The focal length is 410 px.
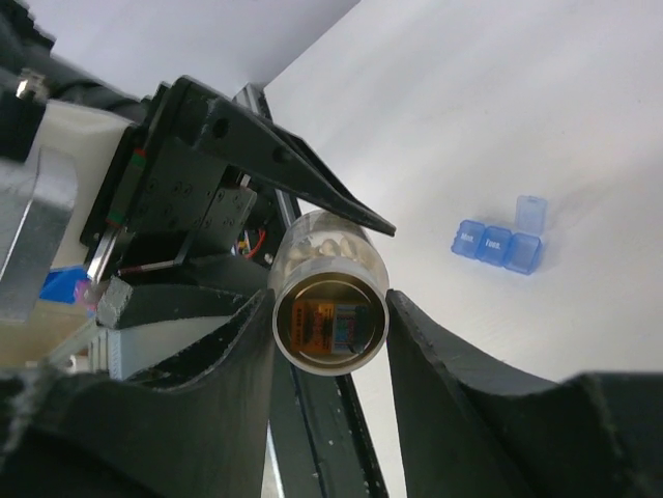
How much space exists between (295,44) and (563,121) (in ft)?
1.74

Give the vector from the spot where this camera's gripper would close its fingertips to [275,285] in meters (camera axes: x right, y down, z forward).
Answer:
(-0.022, -0.002, 0.008)

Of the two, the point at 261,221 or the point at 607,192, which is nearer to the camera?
the point at 607,192

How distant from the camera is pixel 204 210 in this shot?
18.9 centimetres

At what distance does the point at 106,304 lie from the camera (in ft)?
0.50

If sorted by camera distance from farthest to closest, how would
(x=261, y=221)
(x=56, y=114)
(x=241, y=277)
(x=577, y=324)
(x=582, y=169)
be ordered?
(x=261, y=221) > (x=582, y=169) > (x=577, y=324) > (x=241, y=277) > (x=56, y=114)

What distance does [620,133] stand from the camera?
0.41 m

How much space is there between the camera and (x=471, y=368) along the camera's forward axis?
7.6 centimetres

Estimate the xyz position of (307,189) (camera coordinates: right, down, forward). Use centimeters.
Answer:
(-1.2, -2.6, 18.2)

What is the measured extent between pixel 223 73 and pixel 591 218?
68.5 cm

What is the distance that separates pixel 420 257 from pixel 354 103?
0.937 feet

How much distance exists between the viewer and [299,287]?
0.14 metres

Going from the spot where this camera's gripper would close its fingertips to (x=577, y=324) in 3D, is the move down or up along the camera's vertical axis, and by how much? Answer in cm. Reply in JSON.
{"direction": "down", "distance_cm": 5.6}

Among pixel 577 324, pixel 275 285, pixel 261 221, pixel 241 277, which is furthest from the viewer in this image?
pixel 261 221

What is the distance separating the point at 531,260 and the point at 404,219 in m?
0.17

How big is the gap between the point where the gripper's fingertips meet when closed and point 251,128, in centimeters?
7.0

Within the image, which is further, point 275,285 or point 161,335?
point 161,335

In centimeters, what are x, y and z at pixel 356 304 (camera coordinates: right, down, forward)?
(0.7, 2.0, 14.0)

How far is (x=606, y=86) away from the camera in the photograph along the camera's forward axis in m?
0.42

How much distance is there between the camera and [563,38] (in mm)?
469

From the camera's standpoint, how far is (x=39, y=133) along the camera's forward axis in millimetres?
113

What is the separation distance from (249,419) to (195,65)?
2.638ft

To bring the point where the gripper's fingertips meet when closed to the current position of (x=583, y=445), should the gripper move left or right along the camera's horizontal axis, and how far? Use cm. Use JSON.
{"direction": "right", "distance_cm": 2.4}

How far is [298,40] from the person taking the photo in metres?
0.77

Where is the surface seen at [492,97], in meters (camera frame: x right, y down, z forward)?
(0.195, -0.185, 0.499)

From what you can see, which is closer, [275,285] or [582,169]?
[275,285]

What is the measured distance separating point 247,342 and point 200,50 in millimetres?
778
